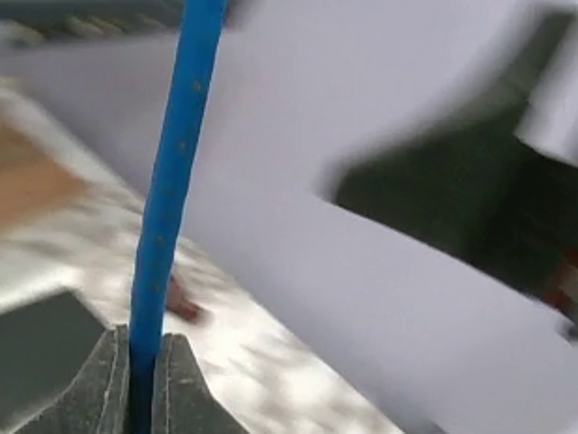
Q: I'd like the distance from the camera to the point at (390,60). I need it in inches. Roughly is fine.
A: 33in
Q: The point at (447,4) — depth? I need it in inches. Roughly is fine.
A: 31in
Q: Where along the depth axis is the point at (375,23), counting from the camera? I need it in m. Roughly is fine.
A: 0.83m
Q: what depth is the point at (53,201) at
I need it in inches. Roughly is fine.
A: 31in
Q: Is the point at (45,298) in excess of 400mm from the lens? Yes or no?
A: yes
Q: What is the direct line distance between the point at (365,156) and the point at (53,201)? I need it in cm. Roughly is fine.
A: 62cm
